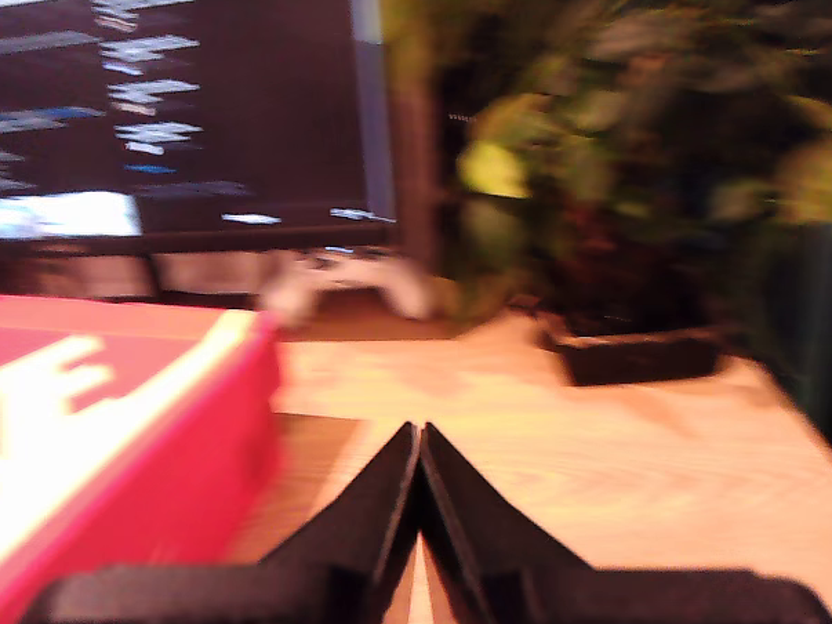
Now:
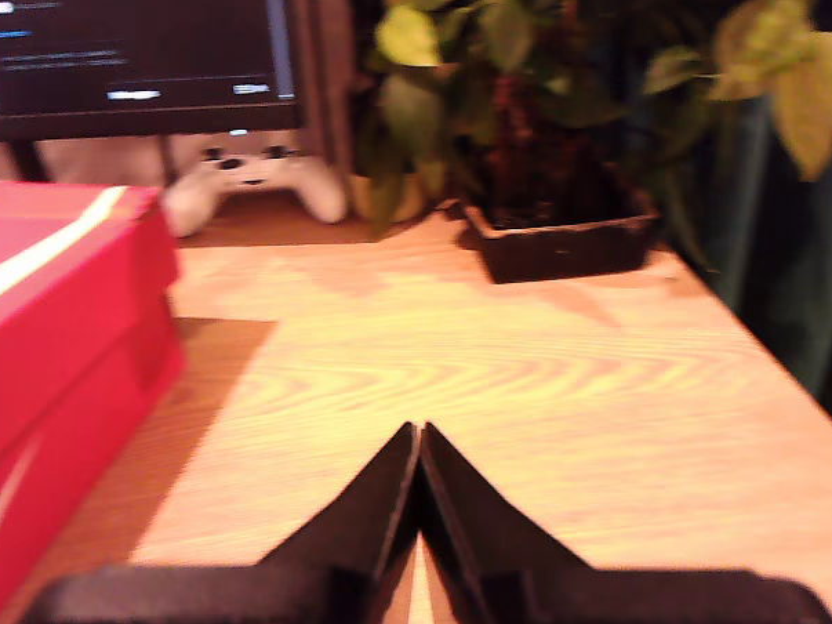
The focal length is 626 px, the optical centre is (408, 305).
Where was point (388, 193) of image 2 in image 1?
[469, 293]
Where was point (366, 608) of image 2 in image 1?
on the gripper
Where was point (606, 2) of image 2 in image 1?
[675, 137]
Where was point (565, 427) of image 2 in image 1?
[640, 545]
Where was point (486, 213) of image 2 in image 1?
[563, 318]
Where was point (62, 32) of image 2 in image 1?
[193, 166]
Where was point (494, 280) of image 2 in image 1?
[570, 383]
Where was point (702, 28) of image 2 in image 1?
[771, 159]
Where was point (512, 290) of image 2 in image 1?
[588, 395]
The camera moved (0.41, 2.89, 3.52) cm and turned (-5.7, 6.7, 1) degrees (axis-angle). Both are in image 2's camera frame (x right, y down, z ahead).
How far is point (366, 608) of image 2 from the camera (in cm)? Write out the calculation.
Match in image 1: it moves with the camera, so can't triangulate
Depth by eye ≈ 7.3 cm
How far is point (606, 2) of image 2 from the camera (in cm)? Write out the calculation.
Match in image 1: (675, 137)
Lens distortion: small
Without the rotation = (675, 137) rotated by (5.7, -6.7, -1) degrees = (596, 73)
Parallax in y = 73 − 2 = 71 px
Pixels from centre = 73 − 305 = -232 px
Depth = (focal length × move down − pixels from centre × move ahead) ÷ parallax = (626 × 2.89 − (-232) × 3.52) ÷ 71 = (1809.14 − (-816.64)) ÷ 71 = 2625.78 ÷ 71 = 37.0 cm
